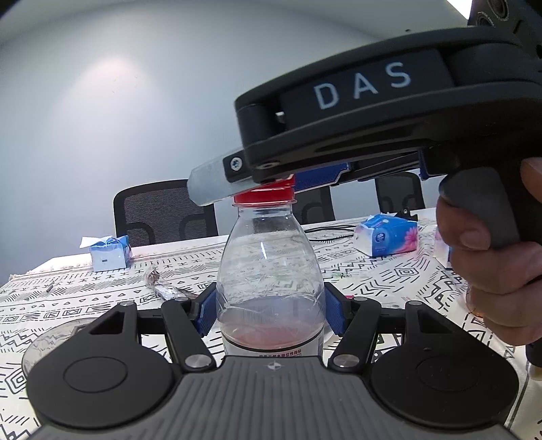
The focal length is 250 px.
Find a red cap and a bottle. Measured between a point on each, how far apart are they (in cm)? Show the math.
Red cap: at (277, 193), depth ≈ 11.0 cm
Bottle: at (270, 283), depth ≈ 10.8 cm
Offset across the image ≈ 3.9 cm
Depth offset = 11.0 − 10.8 = 0.2 cm
Straight-line distance = √(offset across the image² + depth offset²) = √(3.9² + 0.2²) = 3.9 cm
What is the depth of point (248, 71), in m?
1.77
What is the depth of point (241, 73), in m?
1.75
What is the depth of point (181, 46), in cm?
153.8
